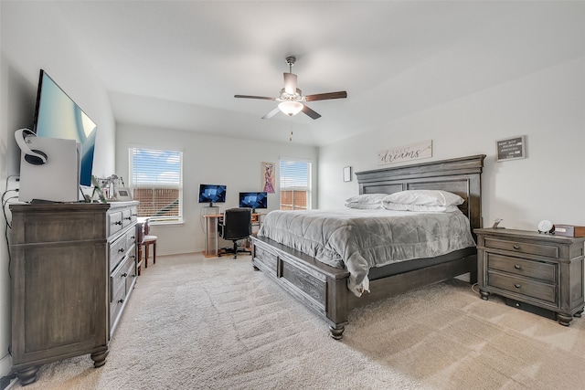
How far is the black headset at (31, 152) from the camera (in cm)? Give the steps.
Opposite edges: (20, 128), (39, 164)
Physical size: about 25.1 cm
Apparent size = sqrt((39 - 20)^2 + (164 - 128)^2) = 41 px
Focal length: about 240 px
Distance from the camera = focal length * physical size / apparent size = 240 * 25.1 / 41 = 146.9 cm
